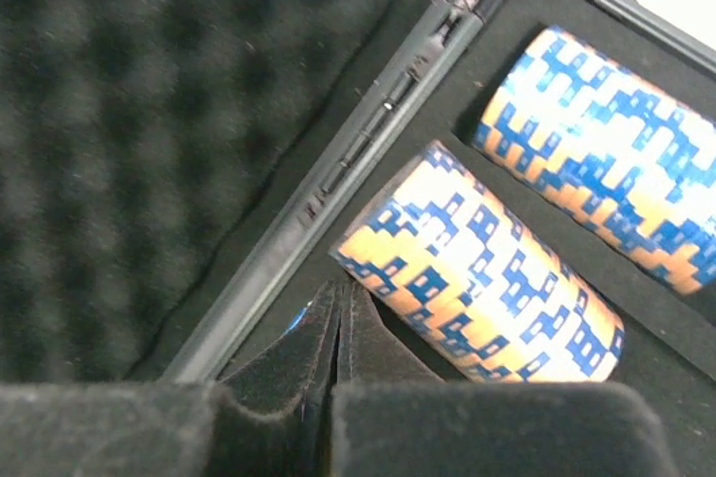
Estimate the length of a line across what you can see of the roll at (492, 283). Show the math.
Physical size ≈ 3.6 cm
Edges: (433, 346), (536, 238)
Size in the image = √((536 − 433)² + (346 − 238)²) = 149 px
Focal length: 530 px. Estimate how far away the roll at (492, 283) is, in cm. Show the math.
Distance = focal length × physical size / size in the image = 530 × 3.6 / 149 = 12.8 cm
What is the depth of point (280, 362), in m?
0.088
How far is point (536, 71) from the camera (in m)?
0.130
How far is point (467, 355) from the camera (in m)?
0.129
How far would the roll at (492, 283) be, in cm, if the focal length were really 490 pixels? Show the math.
Distance = focal length × physical size / size in the image = 490 × 3.6 / 149 = 11.8 cm
